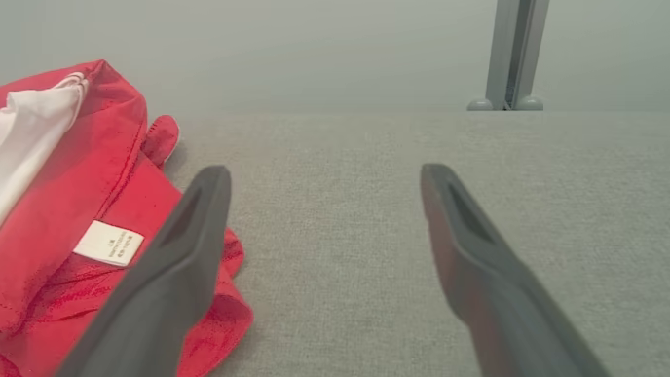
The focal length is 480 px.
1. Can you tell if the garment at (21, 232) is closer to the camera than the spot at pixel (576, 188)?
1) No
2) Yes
2) Yes
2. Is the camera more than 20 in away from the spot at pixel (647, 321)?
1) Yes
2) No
2) No
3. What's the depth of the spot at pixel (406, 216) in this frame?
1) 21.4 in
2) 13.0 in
2) 13.0 in
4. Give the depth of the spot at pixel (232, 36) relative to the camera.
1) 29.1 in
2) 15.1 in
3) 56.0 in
1) 29.1 in
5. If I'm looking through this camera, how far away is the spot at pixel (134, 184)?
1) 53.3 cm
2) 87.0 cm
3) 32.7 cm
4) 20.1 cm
3) 32.7 cm
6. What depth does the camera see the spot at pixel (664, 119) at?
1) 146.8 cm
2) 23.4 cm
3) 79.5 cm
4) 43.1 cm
4) 43.1 cm
